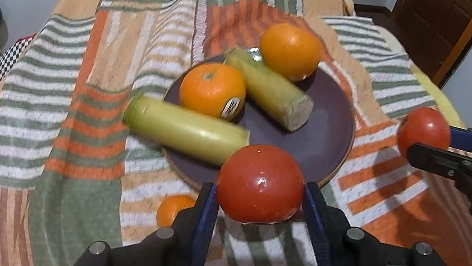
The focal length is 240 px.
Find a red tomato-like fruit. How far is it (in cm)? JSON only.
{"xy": [260, 182], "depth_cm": 10.5}
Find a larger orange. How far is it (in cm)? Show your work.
Position in the image: (213, 88)
Endpoints: (182, 80), (245, 98)
Size in the image = sqrt((245 - 182)**2 + (98 - 80)**2) = 66 px
Real size ~ 6.0 cm
Distance from the camera = focal length * real size / size in the image = 240 * 6.0 / 66 = 21.8 cm
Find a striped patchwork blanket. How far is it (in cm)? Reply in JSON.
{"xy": [150, 22], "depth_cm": 33.1}
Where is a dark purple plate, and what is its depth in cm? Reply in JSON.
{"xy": [322, 144], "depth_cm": 21.7}
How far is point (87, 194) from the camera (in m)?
0.165
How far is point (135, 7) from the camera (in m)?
0.341
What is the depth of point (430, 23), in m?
1.460
